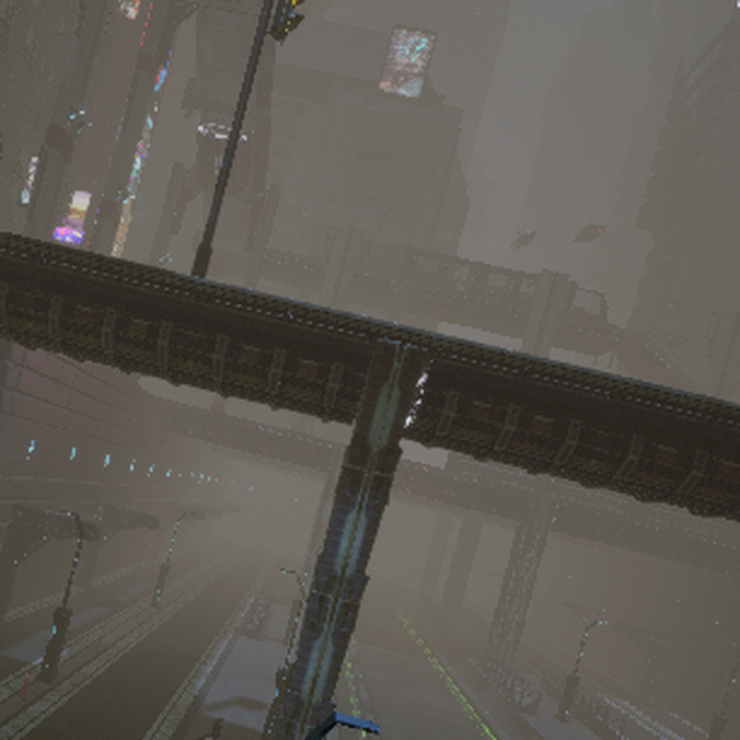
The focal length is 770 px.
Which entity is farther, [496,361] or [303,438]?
[303,438]

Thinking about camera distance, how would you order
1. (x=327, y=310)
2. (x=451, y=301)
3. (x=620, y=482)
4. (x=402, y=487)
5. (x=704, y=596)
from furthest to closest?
(x=451, y=301) → (x=704, y=596) → (x=402, y=487) → (x=620, y=482) → (x=327, y=310)

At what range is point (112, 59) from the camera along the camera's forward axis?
61218 mm

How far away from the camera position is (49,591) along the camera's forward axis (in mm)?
35884

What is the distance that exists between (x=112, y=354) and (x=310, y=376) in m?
4.77

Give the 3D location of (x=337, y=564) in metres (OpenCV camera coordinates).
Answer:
(-0.77, 4.48, 17.35)

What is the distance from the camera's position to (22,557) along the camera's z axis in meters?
28.5

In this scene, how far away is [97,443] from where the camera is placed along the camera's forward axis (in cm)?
3907

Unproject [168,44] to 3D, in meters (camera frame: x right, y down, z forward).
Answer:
(-12.54, -19.36, 48.92)

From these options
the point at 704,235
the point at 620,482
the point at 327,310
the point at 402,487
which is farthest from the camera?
the point at 704,235

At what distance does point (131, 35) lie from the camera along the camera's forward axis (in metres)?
61.6

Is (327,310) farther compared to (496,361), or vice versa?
(496,361)

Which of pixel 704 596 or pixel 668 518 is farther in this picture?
pixel 704 596

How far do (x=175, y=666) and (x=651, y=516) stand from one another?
34.7m

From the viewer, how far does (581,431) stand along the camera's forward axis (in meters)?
17.9

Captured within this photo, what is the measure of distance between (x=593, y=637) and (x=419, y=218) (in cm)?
4297

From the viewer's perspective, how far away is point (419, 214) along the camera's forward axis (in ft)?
268

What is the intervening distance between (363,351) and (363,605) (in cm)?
6351

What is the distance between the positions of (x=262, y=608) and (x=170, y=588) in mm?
6273

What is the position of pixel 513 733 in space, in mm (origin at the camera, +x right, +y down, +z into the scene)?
(7080, 18163, 37923)

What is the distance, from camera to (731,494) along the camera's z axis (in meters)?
18.1

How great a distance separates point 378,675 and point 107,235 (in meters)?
30.9

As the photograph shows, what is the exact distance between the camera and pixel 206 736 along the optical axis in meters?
20.4
